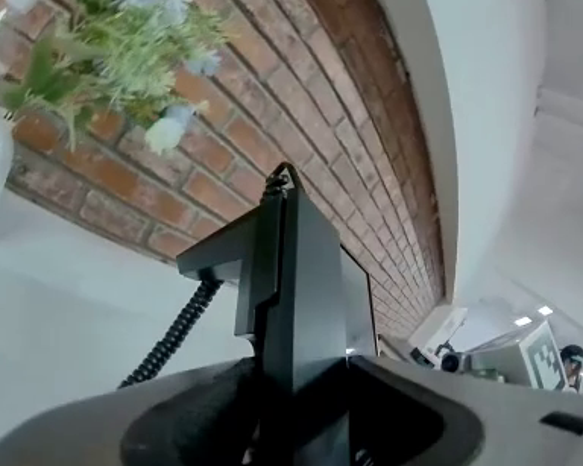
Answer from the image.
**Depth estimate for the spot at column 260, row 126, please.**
Somewhere near 40.1 centimetres.

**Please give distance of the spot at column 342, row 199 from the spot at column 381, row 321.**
The distance is about 106.1 centimetres.

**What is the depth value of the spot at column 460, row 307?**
Estimated at 241.3 centimetres.

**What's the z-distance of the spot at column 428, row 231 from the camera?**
107.4 centimetres.

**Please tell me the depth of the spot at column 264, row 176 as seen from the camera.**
Its depth is about 45.4 centimetres.

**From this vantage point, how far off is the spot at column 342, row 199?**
That's 61.0 centimetres.

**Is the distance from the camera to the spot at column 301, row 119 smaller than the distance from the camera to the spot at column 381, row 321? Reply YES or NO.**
YES.

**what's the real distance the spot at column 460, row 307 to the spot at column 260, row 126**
About 318.3 centimetres.

